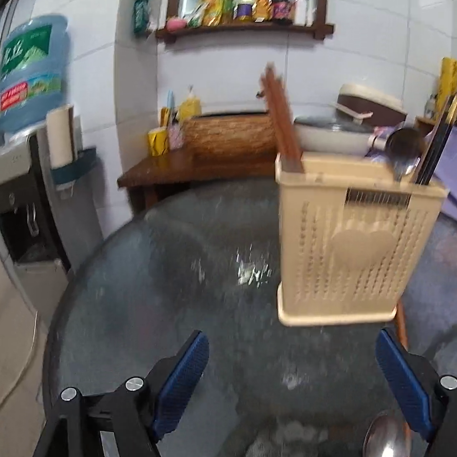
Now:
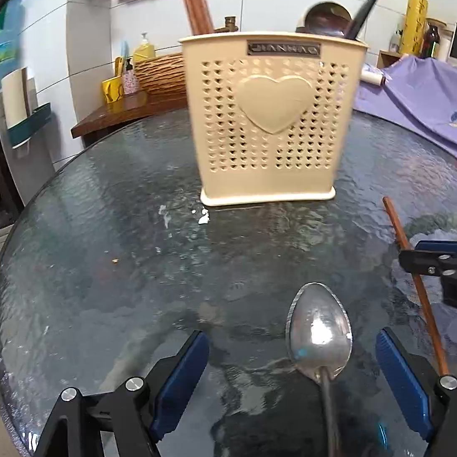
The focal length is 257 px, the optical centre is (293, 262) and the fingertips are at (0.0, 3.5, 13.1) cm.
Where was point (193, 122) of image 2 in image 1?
[284, 253]
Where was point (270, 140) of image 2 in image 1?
[353, 274]
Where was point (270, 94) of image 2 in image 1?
[361, 241]
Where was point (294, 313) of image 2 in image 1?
[372, 431]
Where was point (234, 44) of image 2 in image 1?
[333, 194]
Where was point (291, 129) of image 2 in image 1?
[371, 265]
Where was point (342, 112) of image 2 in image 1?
[417, 250]
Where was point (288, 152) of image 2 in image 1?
[365, 282]
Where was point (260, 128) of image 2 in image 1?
[346, 265]
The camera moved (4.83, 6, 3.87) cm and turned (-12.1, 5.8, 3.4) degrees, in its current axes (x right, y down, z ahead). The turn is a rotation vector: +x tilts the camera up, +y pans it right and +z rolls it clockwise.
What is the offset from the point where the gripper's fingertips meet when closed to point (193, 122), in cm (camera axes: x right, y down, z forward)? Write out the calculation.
Match in image 1: (284, 253)
Lens distortion: too large to triangulate
Depth by eye: about 16.8 cm
Right of the camera: about -7.8 cm
Down from the camera: about -10.9 cm
Offset = (right, down, depth) - fingertips = (-7.8, -10.9, 16.8) - (0.0, 3.5, 13.1) = (-7.8, -14.4, 3.7) cm
Between the fingers? no
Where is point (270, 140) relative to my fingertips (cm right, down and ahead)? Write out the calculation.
Match in image 1: (353, 274)
Lens distortion: too large to triangulate
Depth by eye: about 19.3 cm
Right of the camera: about -1.8 cm
Down from the camera: about -9.9 cm
Offset = (right, down, depth) - fingertips = (-1.8, -9.9, 19.3) - (0.0, 3.5, 13.1) = (-1.8, -13.4, 6.2) cm
Between the fingers? no
